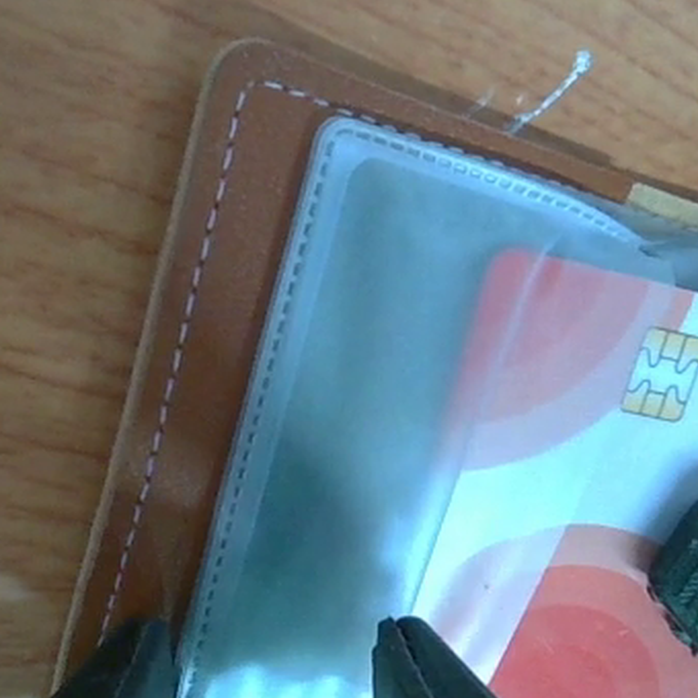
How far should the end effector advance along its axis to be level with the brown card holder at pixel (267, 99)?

around 0.5 in

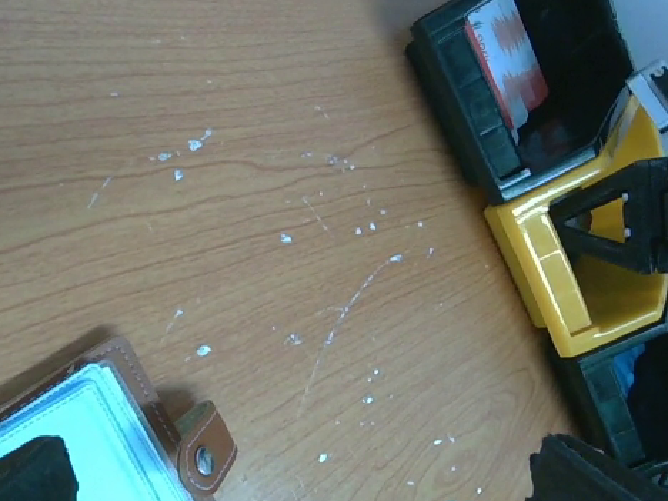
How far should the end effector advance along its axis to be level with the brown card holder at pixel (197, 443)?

around 2.9 in

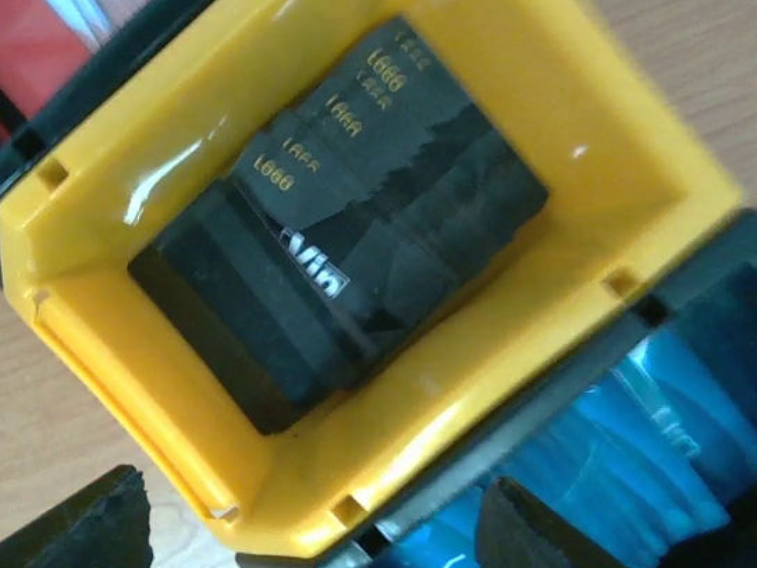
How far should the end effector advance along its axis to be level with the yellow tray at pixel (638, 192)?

around 2.8 in

